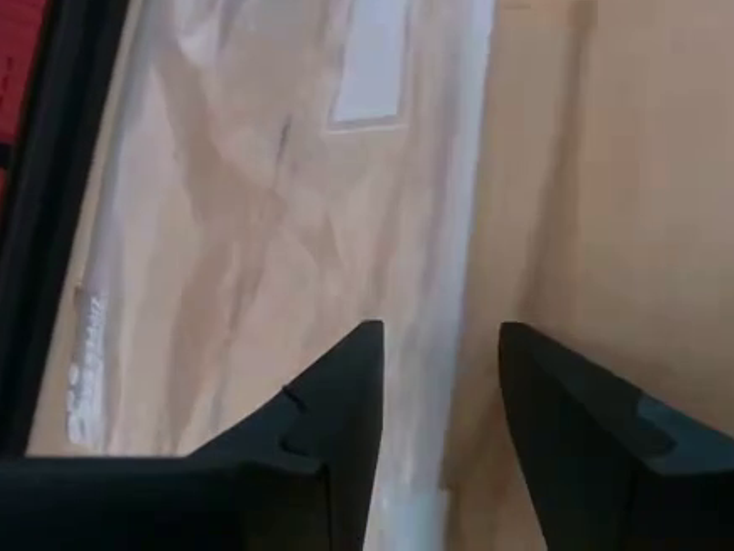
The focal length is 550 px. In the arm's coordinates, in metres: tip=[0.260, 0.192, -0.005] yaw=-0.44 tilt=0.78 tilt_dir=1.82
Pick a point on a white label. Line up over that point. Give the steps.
White label: at (372, 81)
Where the gripper would land: (454, 348)
Gap right in the image: about -0.019 m
Gap up in the image: about 0.064 m
Image right, in the arm's axes = (cos(yaw), sin(yaw)) = (cos(-0.44), sin(-0.44)) = (0.905, -0.426)
Image up, in the arm's axes = (-sin(yaw), cos(yaw)) = (0.426, 0.905)
Move = gap right * image right + gap up * image up = -0.019 * (0.905, -0.426) + 0.064 * (0.426, 0.905) = (0.010, 0.066) m
Target = tip + move = (0.260, 0.192) + (0.010, 0.066) = (0.270, 0.258) m
Distance to move = sqrt(0.010^2 + 0.066^2) = 0.067 m
Already lined up (within 0.02 m)? 0.067 >= 0.02, so no
